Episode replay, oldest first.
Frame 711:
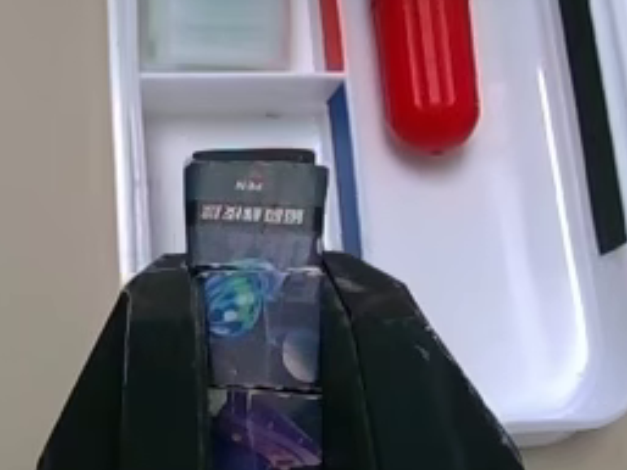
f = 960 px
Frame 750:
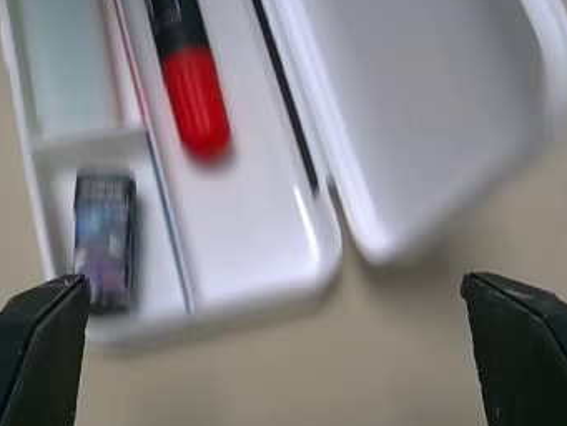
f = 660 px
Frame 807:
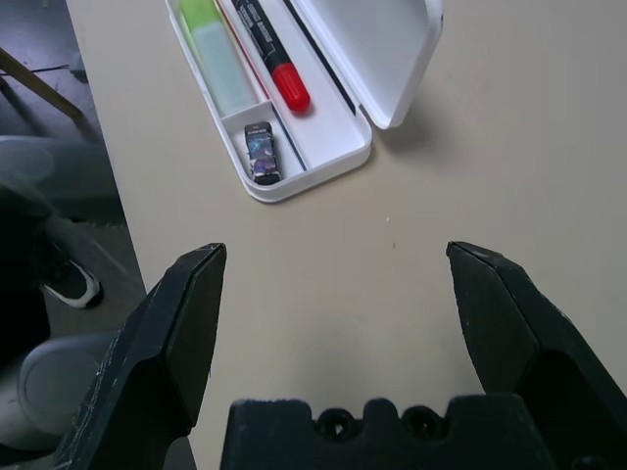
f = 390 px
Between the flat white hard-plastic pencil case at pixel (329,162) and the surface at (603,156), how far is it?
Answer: 16.9 cm
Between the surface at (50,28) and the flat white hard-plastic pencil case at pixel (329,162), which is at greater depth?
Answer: The surface at (50,28)
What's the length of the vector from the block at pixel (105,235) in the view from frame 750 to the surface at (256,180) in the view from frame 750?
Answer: 5.2 cm
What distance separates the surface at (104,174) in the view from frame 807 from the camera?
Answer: 45.9 cm
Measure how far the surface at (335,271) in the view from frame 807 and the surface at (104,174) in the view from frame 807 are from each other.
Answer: 36.4 cm
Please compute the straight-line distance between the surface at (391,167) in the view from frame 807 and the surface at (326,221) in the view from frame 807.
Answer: 5.4 cm
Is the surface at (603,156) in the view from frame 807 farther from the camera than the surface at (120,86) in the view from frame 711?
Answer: Yes
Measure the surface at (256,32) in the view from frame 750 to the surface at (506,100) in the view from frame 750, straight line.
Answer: 11.2 cm
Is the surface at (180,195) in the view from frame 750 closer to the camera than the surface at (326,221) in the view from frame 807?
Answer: Yes
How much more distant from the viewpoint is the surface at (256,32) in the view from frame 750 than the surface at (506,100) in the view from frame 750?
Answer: 9.0 cm
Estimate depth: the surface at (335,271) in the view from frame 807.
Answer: 22.0 cm
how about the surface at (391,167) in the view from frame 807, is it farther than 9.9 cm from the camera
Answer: Yes
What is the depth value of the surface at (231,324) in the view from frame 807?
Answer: 21.2 cm
